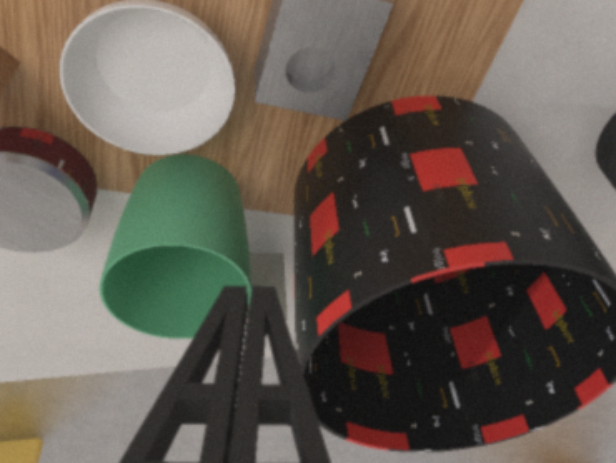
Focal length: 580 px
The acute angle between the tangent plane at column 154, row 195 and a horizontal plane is 85 degrees.
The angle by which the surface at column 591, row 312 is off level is 88 degrees.
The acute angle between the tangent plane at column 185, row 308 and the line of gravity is 3 degrees.
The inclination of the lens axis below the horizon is 45 degrees.
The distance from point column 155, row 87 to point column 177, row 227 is 9 centimetres.
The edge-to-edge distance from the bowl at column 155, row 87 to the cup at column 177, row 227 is 2 centimetres.
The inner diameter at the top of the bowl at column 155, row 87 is 9 centimetres.
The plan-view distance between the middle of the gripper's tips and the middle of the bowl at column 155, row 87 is 9 centimetres.
